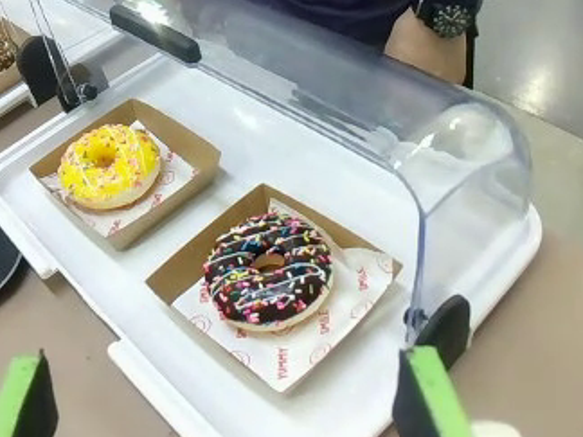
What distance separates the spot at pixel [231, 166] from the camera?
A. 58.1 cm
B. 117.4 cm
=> A
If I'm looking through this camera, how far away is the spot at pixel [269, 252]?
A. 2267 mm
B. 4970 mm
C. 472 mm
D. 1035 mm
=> C
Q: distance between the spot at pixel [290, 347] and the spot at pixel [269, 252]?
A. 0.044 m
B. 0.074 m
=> B
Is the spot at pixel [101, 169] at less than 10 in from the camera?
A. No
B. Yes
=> A
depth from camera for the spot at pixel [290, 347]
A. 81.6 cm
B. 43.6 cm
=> B
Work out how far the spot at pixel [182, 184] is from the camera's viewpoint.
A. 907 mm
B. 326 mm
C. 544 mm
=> C
